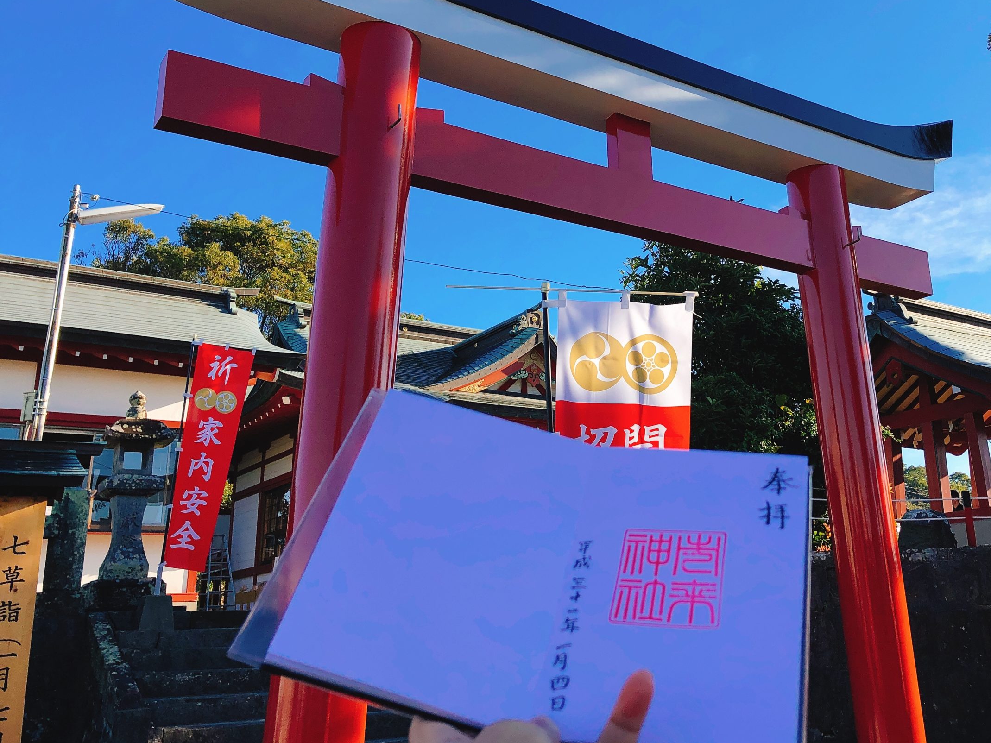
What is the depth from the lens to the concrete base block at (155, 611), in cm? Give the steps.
Edge pixels: (155, 594), (156, 631)
Actual size parallel to the image plane: about 28.1 cm
Size in the image = sqrt((156 - 155)^2 + (631 - 594)^2) = 37 px
Focal length: about 820 px
Depth = focal length * actual size / size in the image = 820 * 28.1 / 37 = 622.8 cm
